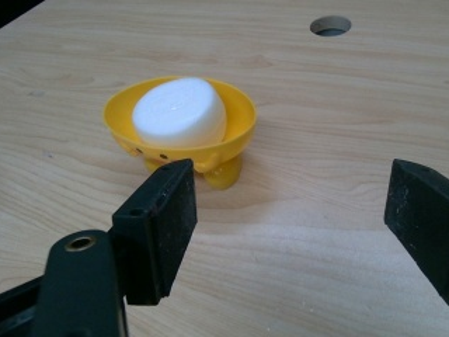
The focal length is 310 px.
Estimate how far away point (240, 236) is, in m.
0.216
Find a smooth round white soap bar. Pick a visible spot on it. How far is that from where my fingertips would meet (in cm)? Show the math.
Where the fingertips would meet: at (289, 191), depth: about 11.2 cm
Smooth round white soap bar: at (178, 115), depth: about 20.8 cm
Ahead = object depth - fingertip depth = 20.8 - 11.2 = 9.6 cm
Right of the fingertips: about -6.8 cm
Down from the fingertips: about -4.5 cm
Total distance = sqrt(ahead^2 + right^2 + down^2) = sqrt(9.6^2 + (-6.8)^2 + (-4.5)^2) = 12.6 cm
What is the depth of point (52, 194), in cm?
26.7
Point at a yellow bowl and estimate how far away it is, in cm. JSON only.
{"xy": [215, 157], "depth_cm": 20.5}
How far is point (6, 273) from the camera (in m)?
0.224
